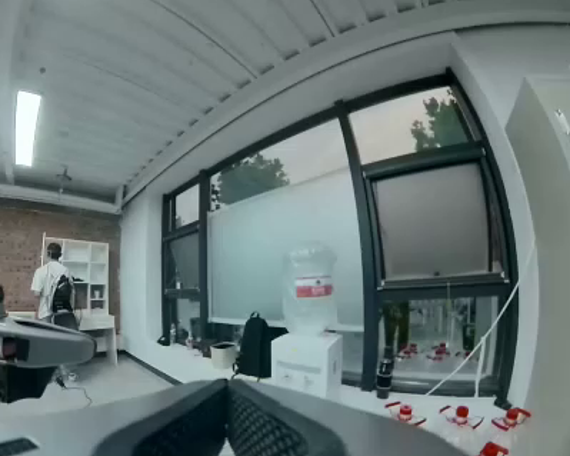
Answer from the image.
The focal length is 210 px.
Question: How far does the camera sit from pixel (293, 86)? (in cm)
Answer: ~169.8 cm

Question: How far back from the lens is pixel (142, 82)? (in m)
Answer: ~1.509 m

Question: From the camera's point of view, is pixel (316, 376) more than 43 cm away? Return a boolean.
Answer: True

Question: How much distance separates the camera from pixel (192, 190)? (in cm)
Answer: ~272.2 cm

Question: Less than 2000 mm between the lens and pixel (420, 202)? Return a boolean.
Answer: True

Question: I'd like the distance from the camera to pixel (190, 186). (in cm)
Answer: ~272.3 cm

